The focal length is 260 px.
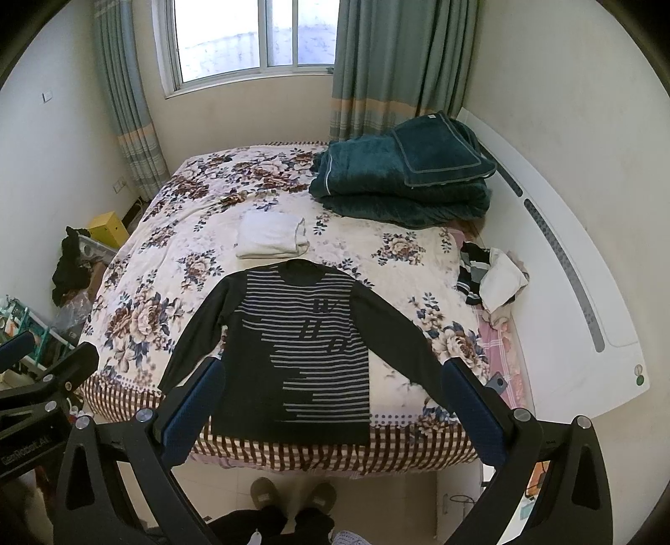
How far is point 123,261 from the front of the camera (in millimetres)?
940

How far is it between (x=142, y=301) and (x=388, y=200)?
110.3cm

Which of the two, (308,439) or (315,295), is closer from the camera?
(308,439)

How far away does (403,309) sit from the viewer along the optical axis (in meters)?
0.868

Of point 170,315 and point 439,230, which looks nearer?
point 170,315

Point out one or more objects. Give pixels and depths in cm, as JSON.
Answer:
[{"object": "teal folded blanket", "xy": [401, 176], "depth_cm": 94.1}, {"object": "dark long-sleeved sweater", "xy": [292, 348], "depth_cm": 76.0}, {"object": "white folded cloth", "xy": [270, 234], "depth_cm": 96.9}]

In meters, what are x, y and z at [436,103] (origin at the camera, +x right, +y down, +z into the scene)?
(0.687, -1.199, 1.298)

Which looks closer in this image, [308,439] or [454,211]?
[308,439]

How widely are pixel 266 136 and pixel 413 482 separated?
235.4cm

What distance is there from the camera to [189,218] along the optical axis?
3.597 ft

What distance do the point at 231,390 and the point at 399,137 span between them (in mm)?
1267

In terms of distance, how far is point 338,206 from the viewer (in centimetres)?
110.3

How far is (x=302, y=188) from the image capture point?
47.74 inches

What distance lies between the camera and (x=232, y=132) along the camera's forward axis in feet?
5.372

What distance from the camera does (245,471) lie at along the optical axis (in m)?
0.856

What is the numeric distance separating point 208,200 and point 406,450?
1.367 meters

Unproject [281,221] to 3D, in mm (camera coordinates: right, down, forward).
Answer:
(-214, -253, 1017)

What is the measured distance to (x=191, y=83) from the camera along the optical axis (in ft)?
4.307
